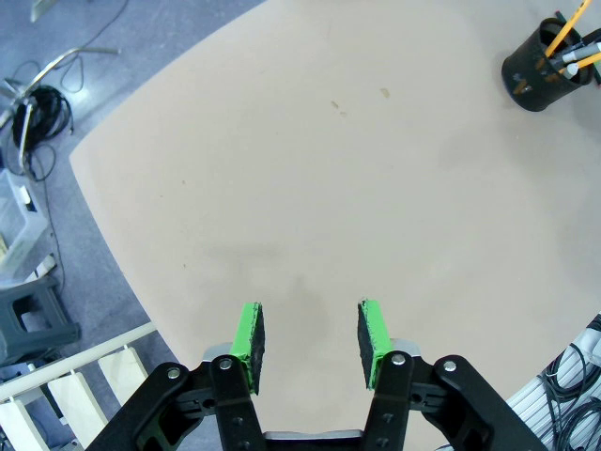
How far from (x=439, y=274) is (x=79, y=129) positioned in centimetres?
159.5

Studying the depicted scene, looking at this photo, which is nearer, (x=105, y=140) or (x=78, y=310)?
(x=105, y=140)

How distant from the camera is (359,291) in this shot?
1.166 feet

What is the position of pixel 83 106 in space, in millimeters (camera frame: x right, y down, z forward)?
(-1016, -579, 1295)

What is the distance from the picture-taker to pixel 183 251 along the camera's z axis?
1.213 ft

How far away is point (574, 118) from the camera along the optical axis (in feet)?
1.08

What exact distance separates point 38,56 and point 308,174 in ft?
6.52

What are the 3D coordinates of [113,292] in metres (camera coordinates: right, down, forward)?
(-0.792, 0.265, 1.280)

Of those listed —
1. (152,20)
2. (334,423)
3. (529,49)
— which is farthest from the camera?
(152,20)

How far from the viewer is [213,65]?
0.36 meters

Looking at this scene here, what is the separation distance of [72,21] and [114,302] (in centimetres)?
151.7

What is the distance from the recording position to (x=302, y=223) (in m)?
0.36

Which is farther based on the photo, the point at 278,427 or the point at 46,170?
the point at 46,170

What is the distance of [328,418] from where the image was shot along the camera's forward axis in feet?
1.18

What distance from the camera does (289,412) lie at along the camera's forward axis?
1.189 ft

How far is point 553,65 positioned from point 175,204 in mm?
436

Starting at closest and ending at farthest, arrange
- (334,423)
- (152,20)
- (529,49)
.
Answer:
(529,49) < (334,423) < (152,20)

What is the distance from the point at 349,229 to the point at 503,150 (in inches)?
8.18

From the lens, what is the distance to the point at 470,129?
344mm

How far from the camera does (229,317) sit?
0.37 meters

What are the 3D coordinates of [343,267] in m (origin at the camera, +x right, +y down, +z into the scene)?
(0.046, 0.039, 0.357)

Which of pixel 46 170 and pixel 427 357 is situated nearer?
pixel 427 357

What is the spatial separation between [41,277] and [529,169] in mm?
1772
